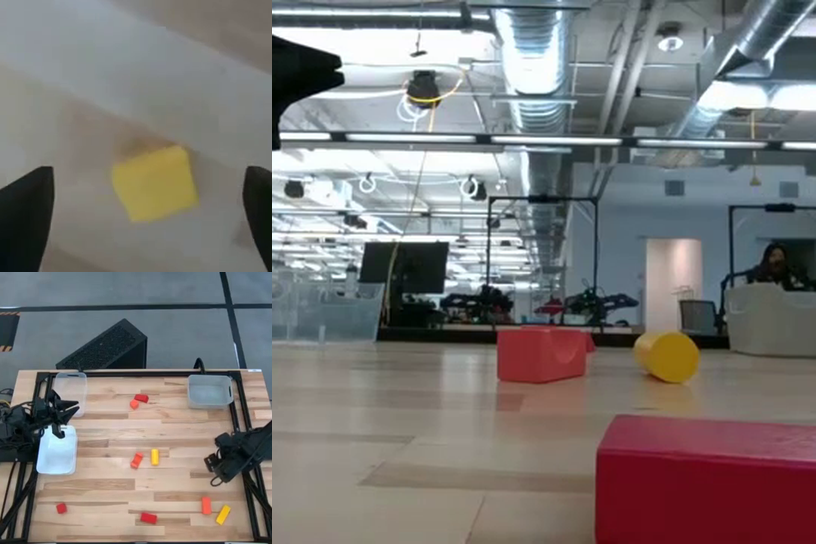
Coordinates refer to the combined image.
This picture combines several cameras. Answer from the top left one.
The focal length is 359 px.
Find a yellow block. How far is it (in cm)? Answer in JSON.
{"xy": [153, 184], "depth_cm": 15.8}
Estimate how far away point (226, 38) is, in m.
0.157
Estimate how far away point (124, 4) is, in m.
0.155
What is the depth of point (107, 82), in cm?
15.8
